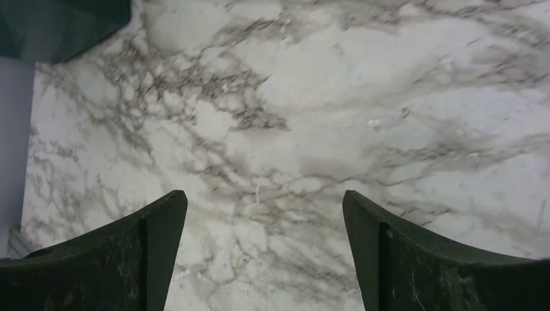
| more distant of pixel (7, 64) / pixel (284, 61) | pixel (7, 64) |
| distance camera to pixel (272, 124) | 11.6 inches |
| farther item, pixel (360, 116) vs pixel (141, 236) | pixel (360, 116) |
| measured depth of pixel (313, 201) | 10.9 inches |
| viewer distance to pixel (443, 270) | 2.4 inches |
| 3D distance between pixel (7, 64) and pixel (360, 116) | 25.7 inches |
